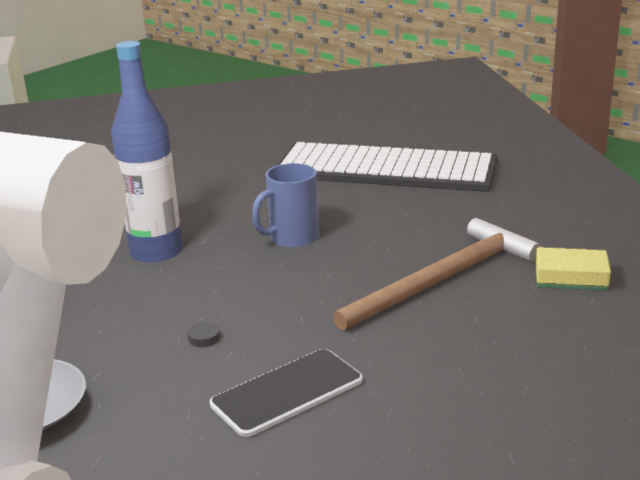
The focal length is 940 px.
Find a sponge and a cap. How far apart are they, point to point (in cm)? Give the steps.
Sponge: pixel (572, 269), depth ~ 119.5 cm
Cap: pixel (203, 334), depth ~ 112.7 cm
Offset in the image plane ~ 46.7 cm
Depth offset = 119.5 - 112.7 = 6.8 cm
Total distance = sqrt(offset in the image plane**2 + depth offset**2) = sqrt(46.7**2 + 6.8**2) = 47.2 cm
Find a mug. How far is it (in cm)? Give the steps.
Position in the image: (290, 205)
Edge pixels: (285, 164), (285, 246)
Span in pixels = 246 - 164 = 82 px
Physical span ~ 12.0 cm
Depth = focal length * physical span / span in pixels = 940 * 12.0 / 82 = 137.6 cm
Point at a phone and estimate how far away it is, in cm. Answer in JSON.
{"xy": [284, 392], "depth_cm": 102.3}
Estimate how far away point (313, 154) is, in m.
1.607
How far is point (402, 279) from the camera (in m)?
1.198
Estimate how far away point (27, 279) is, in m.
0.658
